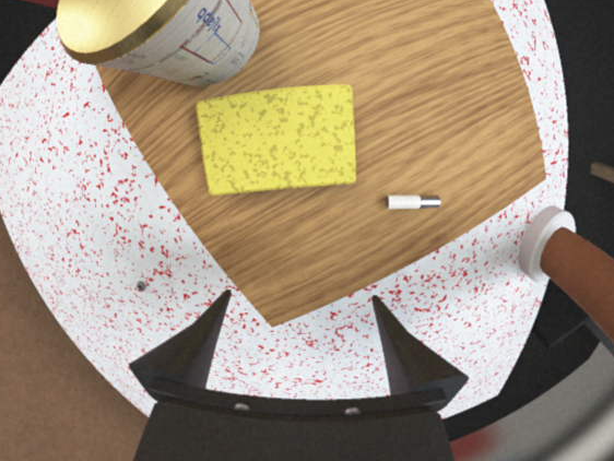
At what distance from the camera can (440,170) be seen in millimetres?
181

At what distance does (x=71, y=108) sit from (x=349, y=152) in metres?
0.252

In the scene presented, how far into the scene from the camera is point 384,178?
0.184m

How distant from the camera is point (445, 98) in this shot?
6.22 inches

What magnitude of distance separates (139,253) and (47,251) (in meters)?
0.170

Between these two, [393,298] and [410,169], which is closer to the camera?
[410,169]

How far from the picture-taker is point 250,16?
0.107m

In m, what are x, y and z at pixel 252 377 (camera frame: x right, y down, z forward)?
(-0.068, 0.185, 0.285)

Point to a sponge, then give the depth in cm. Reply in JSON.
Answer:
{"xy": [278, 139], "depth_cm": 14.6}

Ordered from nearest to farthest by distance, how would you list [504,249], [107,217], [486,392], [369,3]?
[369,3], [107,217], [504,249], [486,392]

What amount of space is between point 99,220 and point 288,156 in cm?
19.9

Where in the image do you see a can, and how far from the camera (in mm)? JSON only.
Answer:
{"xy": [158, 20], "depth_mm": 52}

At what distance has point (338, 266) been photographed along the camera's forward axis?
0.214m

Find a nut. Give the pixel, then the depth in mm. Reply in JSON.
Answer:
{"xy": [141, 285], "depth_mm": 219}

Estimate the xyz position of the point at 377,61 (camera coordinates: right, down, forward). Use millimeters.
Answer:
(49, -117, 149)

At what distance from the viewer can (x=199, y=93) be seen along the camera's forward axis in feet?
0.508

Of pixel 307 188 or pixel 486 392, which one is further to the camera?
pixel 486 392

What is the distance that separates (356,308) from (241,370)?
0.165 m

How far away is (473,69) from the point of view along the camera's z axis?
5.75 inches

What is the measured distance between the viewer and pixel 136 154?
0.567ft

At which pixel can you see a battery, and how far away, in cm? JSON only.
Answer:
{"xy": [413, 201], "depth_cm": 18.1}
